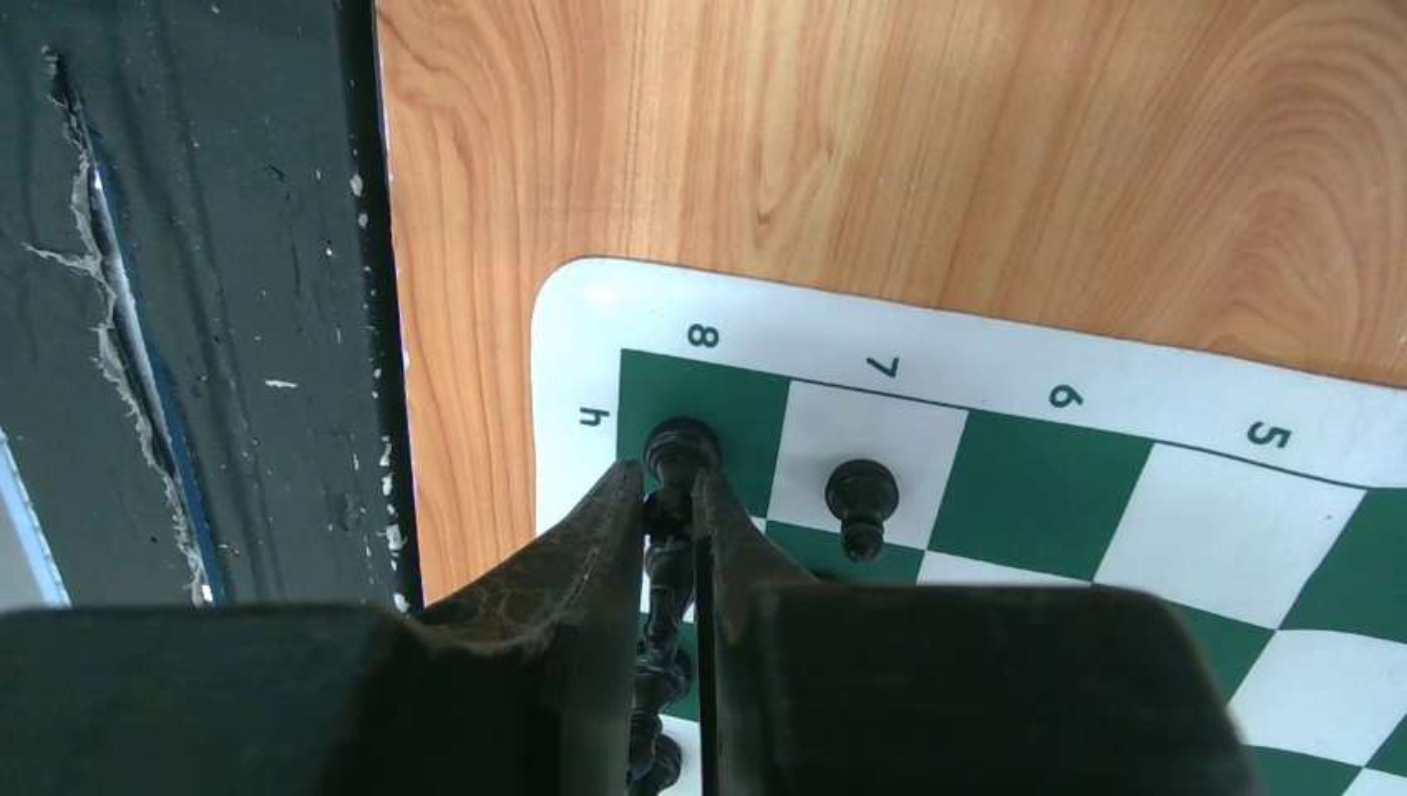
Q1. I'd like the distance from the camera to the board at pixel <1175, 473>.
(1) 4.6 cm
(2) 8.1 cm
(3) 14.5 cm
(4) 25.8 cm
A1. 3

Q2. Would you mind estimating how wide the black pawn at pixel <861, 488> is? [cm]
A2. 1.4 cm

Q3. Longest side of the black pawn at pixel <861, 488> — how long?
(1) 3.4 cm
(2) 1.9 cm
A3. 2

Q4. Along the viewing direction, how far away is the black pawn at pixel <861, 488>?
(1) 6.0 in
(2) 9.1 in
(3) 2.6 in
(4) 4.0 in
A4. 1

